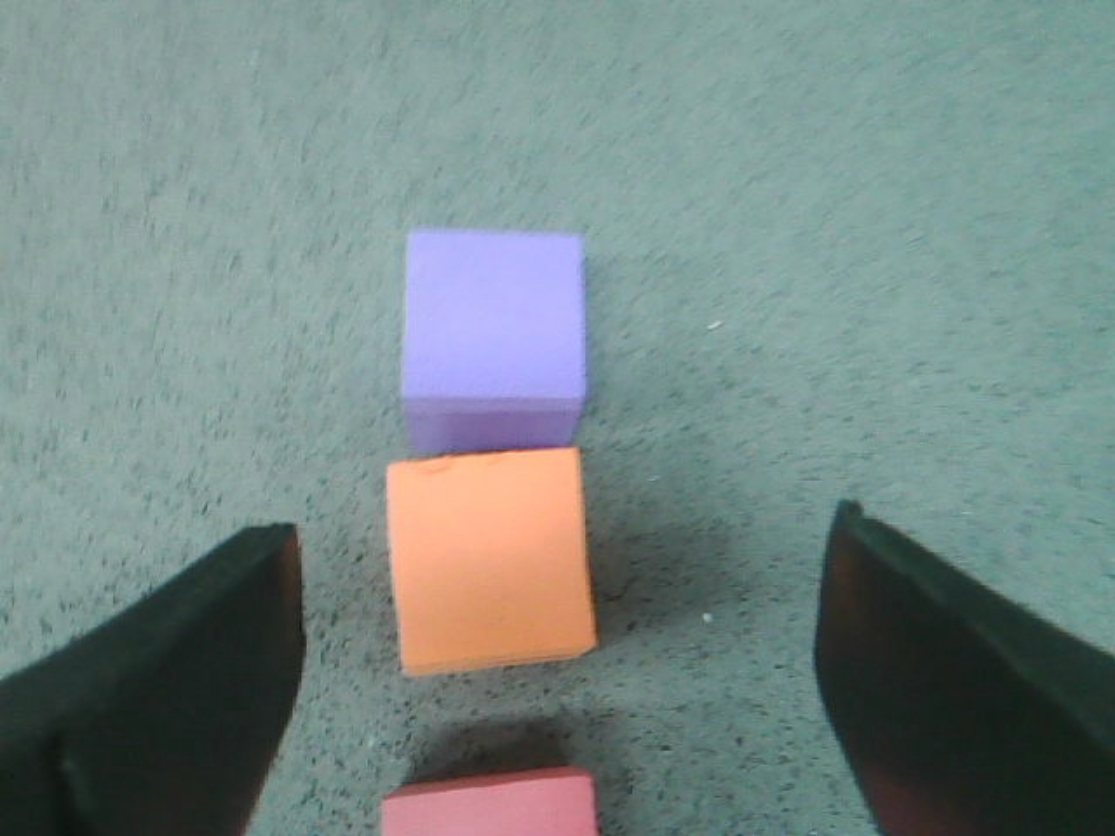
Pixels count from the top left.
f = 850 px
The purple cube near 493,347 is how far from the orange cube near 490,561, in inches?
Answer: 2.8 inches
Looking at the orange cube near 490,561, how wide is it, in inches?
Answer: 2.3 inches
